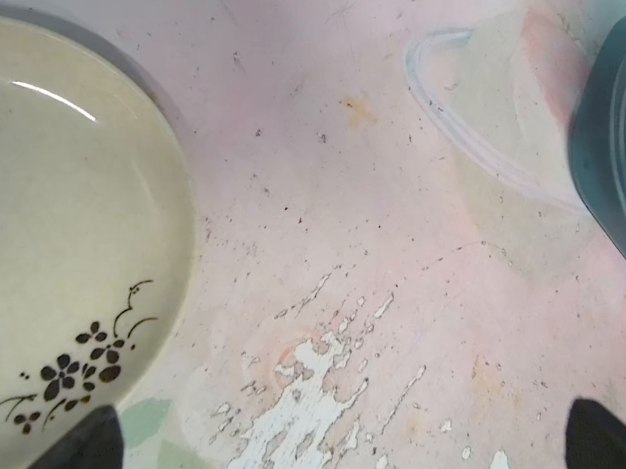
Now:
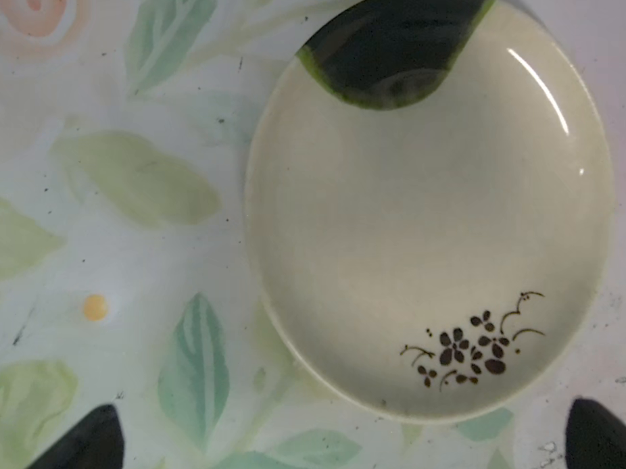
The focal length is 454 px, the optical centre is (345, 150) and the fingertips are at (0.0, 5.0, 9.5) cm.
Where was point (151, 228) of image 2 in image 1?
out of view
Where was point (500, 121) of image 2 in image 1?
[40, 130]
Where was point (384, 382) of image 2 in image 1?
out of view
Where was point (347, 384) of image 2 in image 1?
out of view
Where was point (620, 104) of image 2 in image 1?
[192, 68]
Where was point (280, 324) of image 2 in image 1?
out of view
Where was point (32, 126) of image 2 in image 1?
out of view
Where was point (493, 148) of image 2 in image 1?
[43, 160]
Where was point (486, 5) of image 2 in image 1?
out of view
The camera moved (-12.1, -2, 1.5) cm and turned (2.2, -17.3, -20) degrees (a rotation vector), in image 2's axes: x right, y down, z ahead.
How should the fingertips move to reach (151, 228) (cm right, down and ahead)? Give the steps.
Match in image 1: out of view, so can't triangulate
Depth ≈ 15.7 cm
Right of the camera ≈ -6.7 cm
Down from the camera ≈ 2.5 cm
Offset = (right, down, depth) - fingertips = (-6.7, 2.5, 15.7) - (0.0, 5.0, 9.5) = (-6.7, -2.5, 6.2) cm
Between the fingers? no
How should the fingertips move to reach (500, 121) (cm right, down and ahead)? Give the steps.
Match in image 1: (40, 130)
Lens distortion: small
With the camera's turn undone = (40, 130) rotated by (-2.2, 17.3, 20) degrees = (226, 81)
Parallax in x = 226 - 500 = -274 px
Pixels from centre = 226 - 345 = -119 px
Depth = (focal length × move right - pixels from centre × move ahead) / parallax = (454 × (-12.1) - (-119) × 1.5) / (-274) = (-5493.4 - (-178.5)) / (-274) = -5314.9 / (-274) = 19.4 cm
Right of the camera = (x - centre x) × depth / focal length = (500 - 345) × 19.4 / 454 = 6.6 cm
Down from the camera = (y - centre y) × depth / focal length = (121 - 150) × 19.4 / 454 = -1.2 cm
Offset = (right, down, depth) - fingertips = (6.6, -1.2, 19.4) - (0.0, 5.0, 9.5) = (6.6, -6.2, 9.9) cm
Between the fingers? no
